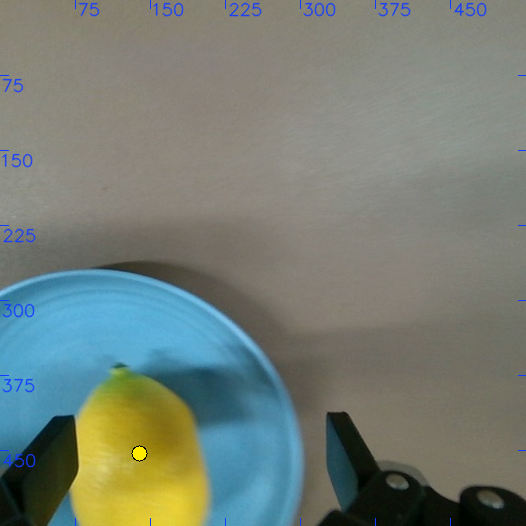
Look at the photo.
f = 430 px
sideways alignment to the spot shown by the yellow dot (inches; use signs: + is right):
-1.1
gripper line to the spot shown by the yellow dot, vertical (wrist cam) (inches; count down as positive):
+0.8
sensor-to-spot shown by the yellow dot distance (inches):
7.0
